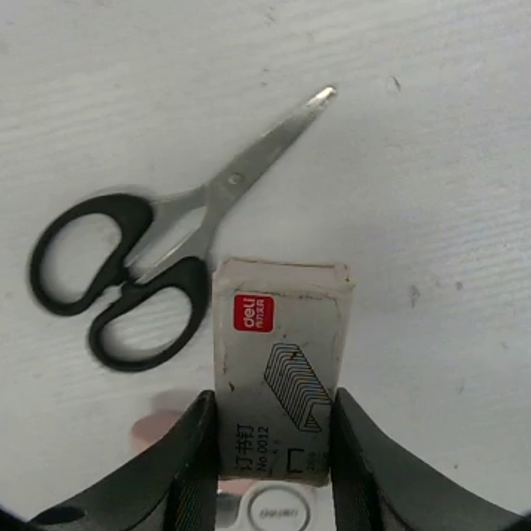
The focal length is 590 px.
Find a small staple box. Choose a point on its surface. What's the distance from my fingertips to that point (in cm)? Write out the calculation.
Where the fingertips would meet: pixel (276, 393), depth ≈ 14.9 cm
Small staple box: pixel (281, 313), depth ≈ 12.3 cm
Ahead = object depth − fingertip depth = 12.3 − 14.9 = -2.6 cm
Right of the fingertips ≈ 0.1 cm
Down from the fingertips ≈ -2.0 cm
Distance = √(ahead² + right² + down²) = √((-2.6)² + 0.1² + (-2.0)²) = 3.3 cm
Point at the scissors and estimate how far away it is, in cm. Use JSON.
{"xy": [143, 218], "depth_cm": 18.6}
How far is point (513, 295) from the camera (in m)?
0.190
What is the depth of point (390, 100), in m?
0.173
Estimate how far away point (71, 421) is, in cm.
21.7
